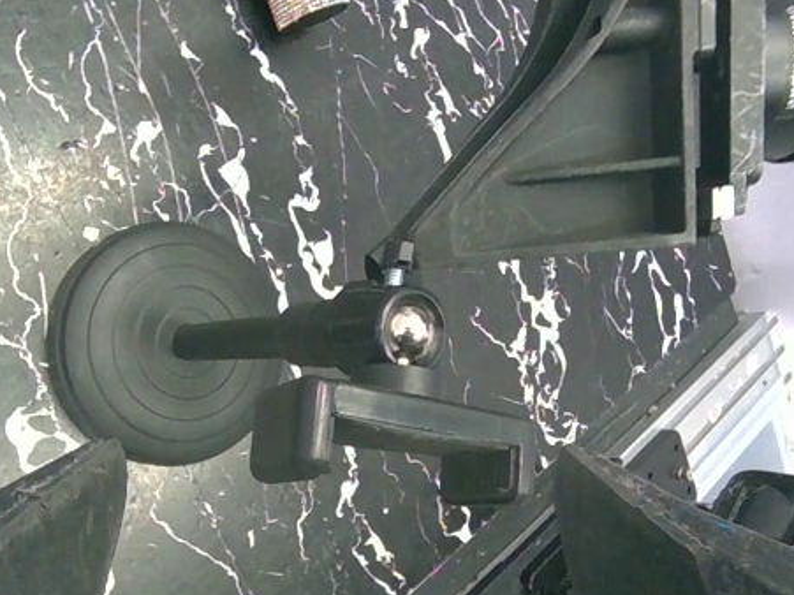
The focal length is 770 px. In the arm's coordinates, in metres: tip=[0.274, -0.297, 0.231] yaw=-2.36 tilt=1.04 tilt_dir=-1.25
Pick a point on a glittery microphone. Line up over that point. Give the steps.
Glittery microphone: at (314, 2)
Spot straight below the gripper: (33, 413)
Offset right in the picture ~ 0.119 m
Offset up in the picture ~ 0.196 m
Picture right, in the arm's axes = (cos(yaw), sin(yaw)) = (cos(-2.36), sin(-2.36)) = (-0.710, -0.704)
Picture up, in the arm's axes = (-sin(yaw), cos(yaw)) = (0.704, -0.710)
Move = offset right * picture right + offset up * picture up = 0.119 * (-0.710, -0.704) + 0.196 * (0.704, -0.710) = (0.053, -0.223) m
New position = tip + move = (0.274, -0.297) + (0.053, -0.223) = (0.327, -0.520) m
Distance to move = sqrt(0.053**2 + (-0.223)**2) = 0.229 m
Lined up before moving (within 0.02 m)? 0.229 >= 0.02, so no
